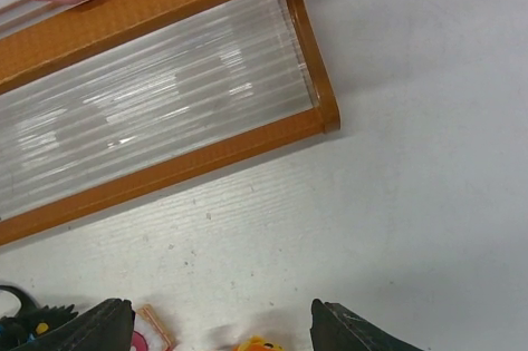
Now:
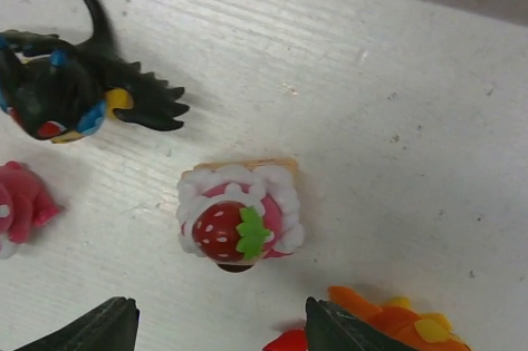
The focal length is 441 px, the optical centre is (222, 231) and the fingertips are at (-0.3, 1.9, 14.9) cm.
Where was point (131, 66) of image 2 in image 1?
[43, 309]
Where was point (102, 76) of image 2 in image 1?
[29, 323]
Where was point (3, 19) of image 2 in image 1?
out of view
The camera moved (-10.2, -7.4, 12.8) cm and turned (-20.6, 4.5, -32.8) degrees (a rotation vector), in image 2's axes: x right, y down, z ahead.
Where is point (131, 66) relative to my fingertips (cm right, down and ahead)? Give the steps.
In image 1: (43, 309)
Lens distortion: small
Corrected for the turn = (43, 309) rotated by (20.6, -4.5, 32.8) degrees = (25, 27)
Disparity in x = 25 - 131 = -106 px
Pixels from centre = 25 - 222 = -197 px
Depth = (focal length × move right - pixels from centre × move ahead) / disparity = (441 × (-10.2) - (-197) × 12.8) / (-106) = (-4498.2 - (-2521.6)) / (-106) = -1976.6 / (-106) = 18.6 cm
Right of the camera = (x - centre x) × depth / focal length = (131 - 222) × 18.6 / 441 = -3.8 cm
Down from the camera = (y - centre y) × depth / focal length = (66 - 231) × 18.6 / 441 = -7.0 cm
Offset = (right, down, depth) - fingertips = (-3.8, -7.0, 18.6) - (-0.3, 1.9, 14.9) = (-3.5, -8.9, 3.7) cm
If I closed now, would that point be between the fingertips? no
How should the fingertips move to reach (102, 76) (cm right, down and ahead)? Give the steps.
In image 1: (29, 323)
Lens distortion: small
Corrected for the turn = (29, 323) rotated by (20.6, -4.5, 32.8) degrees = (5, 32)
Disparity in x = 5 - 102 = -97 px
Pixels from centre = 5 - 222 = -217 px
Depth = (focal length × move right - pixels from centre × move ahead) / disparity = (441 × (-10.2) - (-217) × 12.8) / (-97) = (-4498.2 - (-2777.6)) / (-97) = -1720.6 / (-97) = 17.7 cm
Right of the camera = (x - centre x) × depth / focal length = (102 - 222) × 17.7 / 441 = -4.8 cm
Down from the camera = (y - centre y) × depth / focal length = (76 - 231) × 17.7 / 441 = -6.2 cm
Offset = (right, down, depth) - fingertips = (-4.8, -6.2, 17.7) - (-0.3, 1.9, 14.9) = (-4.5, -8.1, 2.8) cm
If I closed now, would that point be between the fingertips? no
